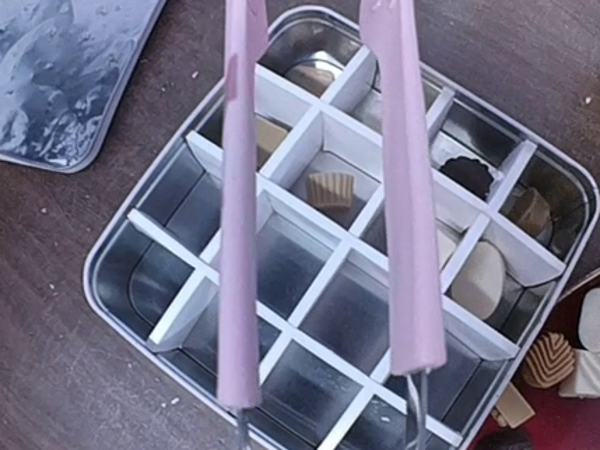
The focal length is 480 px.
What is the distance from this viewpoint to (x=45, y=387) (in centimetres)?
24.3

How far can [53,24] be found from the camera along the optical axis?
303 millimetres

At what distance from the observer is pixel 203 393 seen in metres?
0.188

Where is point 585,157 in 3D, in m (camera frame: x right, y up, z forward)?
(0.174, 0.044, 0.253)

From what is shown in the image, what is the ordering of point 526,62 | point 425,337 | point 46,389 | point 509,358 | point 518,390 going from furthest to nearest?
point 526,62
point 46,389
point 518,390
point 509,358
point 425,337

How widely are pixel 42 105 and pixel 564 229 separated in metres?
0.329

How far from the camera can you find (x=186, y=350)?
23.8cm

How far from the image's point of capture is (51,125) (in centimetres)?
27.9

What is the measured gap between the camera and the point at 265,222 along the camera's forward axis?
0.252 m

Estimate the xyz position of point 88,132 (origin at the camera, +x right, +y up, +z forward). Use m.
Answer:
(-0.132, 0.059, 0.274)

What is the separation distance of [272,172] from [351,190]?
0.171 ft

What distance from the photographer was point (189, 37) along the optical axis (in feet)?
0.952

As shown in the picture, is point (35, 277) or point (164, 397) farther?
point (35, 277)

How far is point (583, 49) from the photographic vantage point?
0.889ft

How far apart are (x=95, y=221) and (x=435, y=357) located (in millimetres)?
244

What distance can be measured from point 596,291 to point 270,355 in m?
0.173

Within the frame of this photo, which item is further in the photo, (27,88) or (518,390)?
(27,88)

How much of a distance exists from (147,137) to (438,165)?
17.0 centimetres

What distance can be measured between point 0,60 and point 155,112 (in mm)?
153

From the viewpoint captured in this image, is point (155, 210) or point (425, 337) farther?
point (155, 210)

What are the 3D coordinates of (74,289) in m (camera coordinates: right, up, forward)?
(-0.132, -0.037, 0.256)

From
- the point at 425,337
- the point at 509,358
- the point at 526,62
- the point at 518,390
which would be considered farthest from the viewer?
the point at 526,62

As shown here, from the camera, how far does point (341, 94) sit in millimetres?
225
